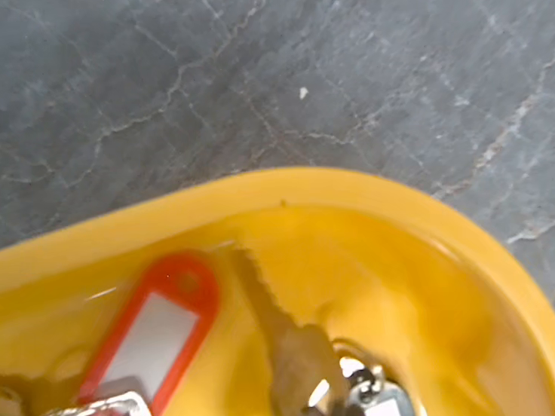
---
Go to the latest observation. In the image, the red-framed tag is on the left.
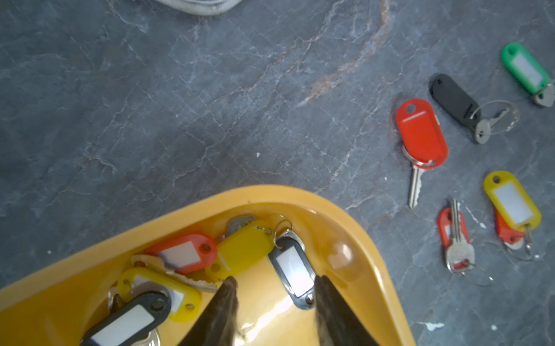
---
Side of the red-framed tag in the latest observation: right.
